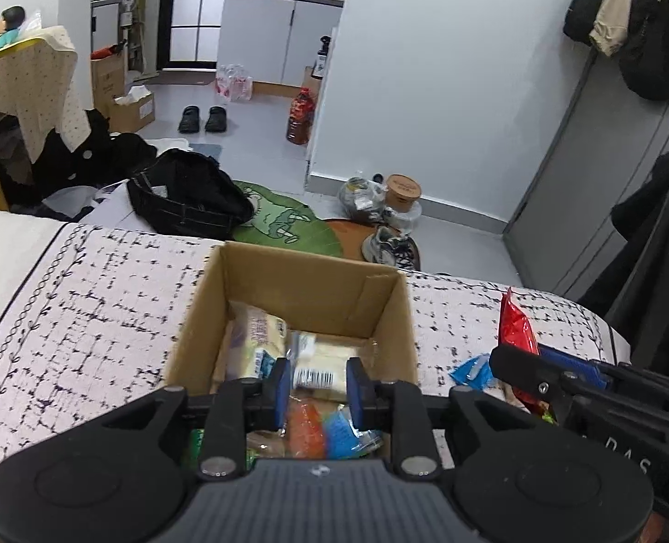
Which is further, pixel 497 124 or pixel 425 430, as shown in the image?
pixel 497 124

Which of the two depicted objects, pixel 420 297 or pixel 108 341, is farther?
pixel 420 297

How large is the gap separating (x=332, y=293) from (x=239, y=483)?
0.242 m

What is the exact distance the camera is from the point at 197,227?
90.6 centimetres

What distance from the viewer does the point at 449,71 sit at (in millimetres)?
1007

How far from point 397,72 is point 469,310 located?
0.984 metres

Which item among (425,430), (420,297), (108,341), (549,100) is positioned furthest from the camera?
(549,100)

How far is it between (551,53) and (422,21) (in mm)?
503

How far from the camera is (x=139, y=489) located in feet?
0.147

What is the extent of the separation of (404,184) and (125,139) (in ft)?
3.695

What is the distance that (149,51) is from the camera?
7.074ft

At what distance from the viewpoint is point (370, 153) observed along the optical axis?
1269 mm

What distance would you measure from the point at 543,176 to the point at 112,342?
1510 millimetres

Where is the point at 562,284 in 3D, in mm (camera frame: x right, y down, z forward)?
(825, 37, 1038)

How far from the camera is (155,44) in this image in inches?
84.00

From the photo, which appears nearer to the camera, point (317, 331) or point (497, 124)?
point (317, 331)

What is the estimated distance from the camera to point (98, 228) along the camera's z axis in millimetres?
363

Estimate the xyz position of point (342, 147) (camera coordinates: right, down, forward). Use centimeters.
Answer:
(3.3, -47.4, 125.8)

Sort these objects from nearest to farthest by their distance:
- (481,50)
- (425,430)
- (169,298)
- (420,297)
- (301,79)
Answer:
(425,430), (169,298), (420,297), (481,50), (301,79)

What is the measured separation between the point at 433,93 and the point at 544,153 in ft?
1.797

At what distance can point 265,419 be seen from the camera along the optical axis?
3.62 inches

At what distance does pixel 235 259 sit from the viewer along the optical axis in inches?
10.77

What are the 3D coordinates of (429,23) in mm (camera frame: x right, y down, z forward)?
(326, -828, 892)
